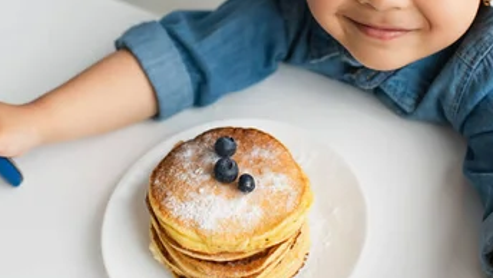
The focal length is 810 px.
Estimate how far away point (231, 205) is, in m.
0.691
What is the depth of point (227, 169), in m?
0.695
